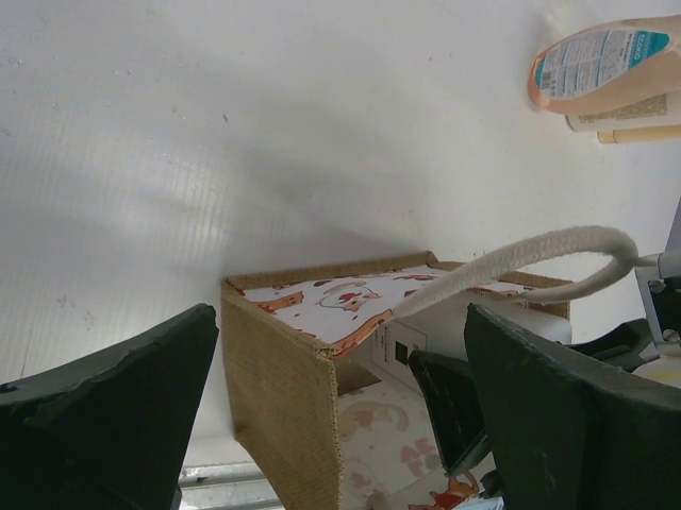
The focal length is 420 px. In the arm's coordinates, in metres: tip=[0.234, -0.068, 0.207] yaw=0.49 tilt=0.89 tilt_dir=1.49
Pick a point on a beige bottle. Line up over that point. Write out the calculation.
Beige bottle: pixel (615, 64)
Spot straight below the gripper: (200, 248)
Offset right in the picture: about 0.369 m
Offset up in the picture: about 0.163 m
Picture right, in the arm's axes = (cos(yaw), sin(yaw)) = (cos(0.49), sin(0.49)) = (0.882, 0.471)
Picture up, in the arm's axes = (-sin(yaw), cos(yaw)) = (-0.471, 0.882)
Move = offset right * picture right + offset up * picture up = 0.369 * (0.882, 0.471) + 0.163 * (-0.471, 0.882) = (0.249, 0.318) m
Goal = tip + move = (0.234, -0.068) + (0.249, 0.318) = (0.483, 0.250) m
Length of the move = sqrt(0.249^2 + 0.318^2) = 0.404 m
Lined up to begin with (within 0.02 m)? 0.404 >= 0.02, so no
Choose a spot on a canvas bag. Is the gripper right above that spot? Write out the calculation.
Canvas bag: pixel (287, 377)
Spot straight below the gripper: (200, 248)
Offset right in the picture: about 0.021 m
Offset up in the picture: about -0.065 m
Picture right, in the arm's axes = (cos(yaw), sin(yaw)) = (cos(0.49), sin(0.49)) = (0.882, 0.471)
Picture up, in the arm's axes = (-sin(yaw), cos(yaw)) = (-0.471, 0.882)
Move = offset right * picture right + offset up * picture up = 0.021 * (0.882, 0.471) + (-0.065) * (-0.471, 0.882) = (0.049, -0.047) m
Goal = tip + move = (0.234, -0.068) + (0.049, -0.047) = (0.283, -0.115) m
Length of the move = sqrt(0.049^2 + (-0.047)^2) = 0.068 m
Lined up (within 0.02 m)? 0.068 >= 0.02, so no
